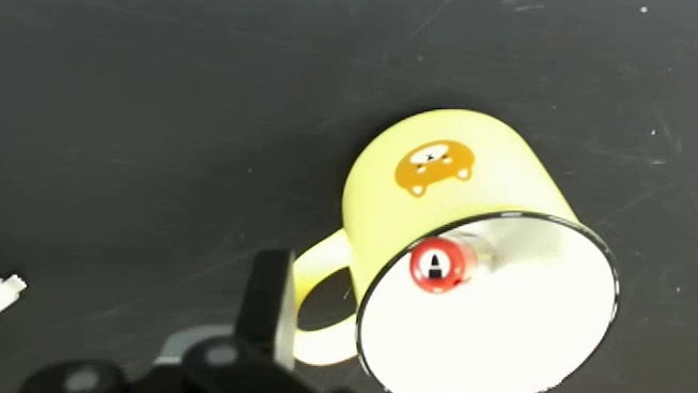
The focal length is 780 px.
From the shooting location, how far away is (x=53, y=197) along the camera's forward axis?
32.7cm

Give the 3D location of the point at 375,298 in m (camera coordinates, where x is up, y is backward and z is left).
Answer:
(-0.034, -0.263, -0.009)

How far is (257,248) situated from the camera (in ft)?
1.164

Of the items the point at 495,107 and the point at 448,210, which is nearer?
the point at 448,210

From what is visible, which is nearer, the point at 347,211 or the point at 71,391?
the point at 71,391

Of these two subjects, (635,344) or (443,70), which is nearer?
(443,70)

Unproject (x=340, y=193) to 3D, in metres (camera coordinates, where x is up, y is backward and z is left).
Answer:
(0.001, -0.343, 0.004)

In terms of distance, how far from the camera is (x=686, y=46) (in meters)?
0.323

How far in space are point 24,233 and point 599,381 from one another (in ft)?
1.012

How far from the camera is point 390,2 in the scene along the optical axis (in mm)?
297

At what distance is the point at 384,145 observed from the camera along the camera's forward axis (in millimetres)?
314

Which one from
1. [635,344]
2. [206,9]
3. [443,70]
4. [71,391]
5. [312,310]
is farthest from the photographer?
[635,344]

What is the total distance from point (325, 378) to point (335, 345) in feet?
0.430

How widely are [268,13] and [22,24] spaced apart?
88 millimetres

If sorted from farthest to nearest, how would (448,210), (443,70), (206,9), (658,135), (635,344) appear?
(635,344), (658,135), (443,70), (206,9), (448,210)

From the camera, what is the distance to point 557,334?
0.285 meters

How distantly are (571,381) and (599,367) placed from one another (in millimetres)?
17

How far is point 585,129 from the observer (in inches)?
13.36

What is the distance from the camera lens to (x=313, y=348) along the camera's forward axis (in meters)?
0.287

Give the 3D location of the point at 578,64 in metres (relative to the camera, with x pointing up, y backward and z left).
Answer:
(0.054, -0.321, -0.095)

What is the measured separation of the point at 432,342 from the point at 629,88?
5.61 inches

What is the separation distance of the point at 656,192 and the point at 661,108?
1.79 inches

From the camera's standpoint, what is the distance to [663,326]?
1.368 ft
